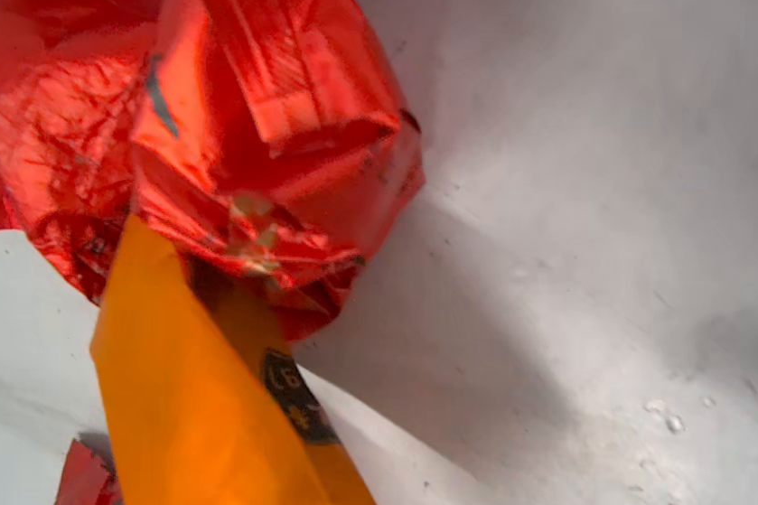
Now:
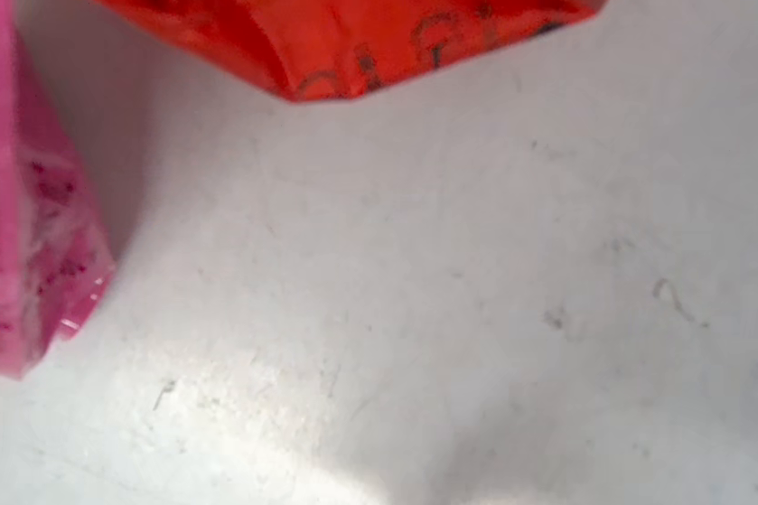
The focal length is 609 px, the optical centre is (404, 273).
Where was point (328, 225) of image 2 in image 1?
out of view
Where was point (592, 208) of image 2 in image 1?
out of view
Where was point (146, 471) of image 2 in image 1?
hidden
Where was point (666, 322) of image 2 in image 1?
out of view
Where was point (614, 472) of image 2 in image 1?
out of view
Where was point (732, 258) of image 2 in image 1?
out of view
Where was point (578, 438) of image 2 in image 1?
out of view
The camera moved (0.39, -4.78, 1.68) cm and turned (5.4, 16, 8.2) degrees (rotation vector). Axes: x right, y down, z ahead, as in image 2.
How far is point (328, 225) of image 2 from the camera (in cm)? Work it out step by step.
Match in image 1: out of view, so can't triangulate
Estimated depth ≈ 9.5 cm
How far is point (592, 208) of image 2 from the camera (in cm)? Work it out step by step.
Match in image 1: out of view, so can't triangulate
Estimated depth ≈ 9.0 cm
